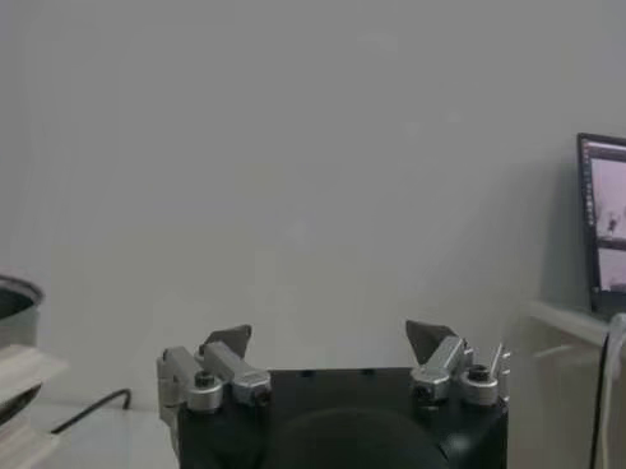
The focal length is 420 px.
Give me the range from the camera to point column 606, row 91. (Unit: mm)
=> I'd say 591 mm.
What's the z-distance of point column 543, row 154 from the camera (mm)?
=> The depth is 598 mm.
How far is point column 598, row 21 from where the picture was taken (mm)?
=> Depth: 580 mm.
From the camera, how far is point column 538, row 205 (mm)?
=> The camera is 605 mm from point column 538, row 205.
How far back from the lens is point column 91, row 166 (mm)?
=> Roughly 590 mm from the viewpoint.
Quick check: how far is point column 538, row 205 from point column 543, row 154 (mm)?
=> About 73 mm.
